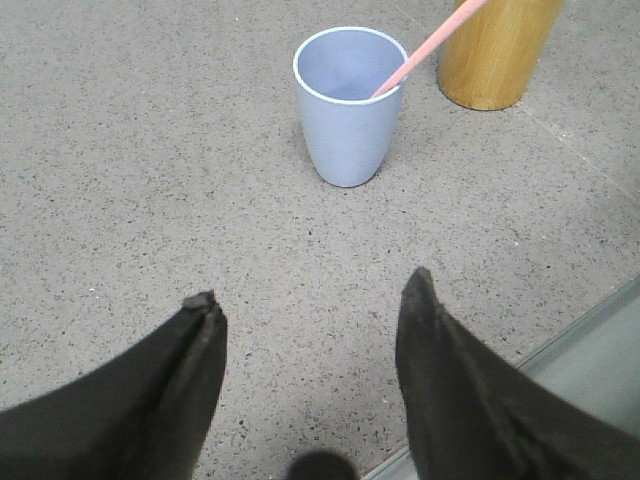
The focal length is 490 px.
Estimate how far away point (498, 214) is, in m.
0.387
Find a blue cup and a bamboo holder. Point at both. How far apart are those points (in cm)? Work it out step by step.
Blue cup: at (343, 64), depth ~ 37.1 cm
Bamboo holder: at (490, 57), depth ~ 40.6 cm
Gap across the image ~ 12.3 cm
Depth gap = 40.6 - 37.1 = 3.5 cm
Straight-line distance = sqrt(gap across the image**2 + depth gap**2) = sqrt(12.3**2 + 3.5**2) = 12.8 cm
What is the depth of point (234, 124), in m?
0.449
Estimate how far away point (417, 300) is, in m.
0.113
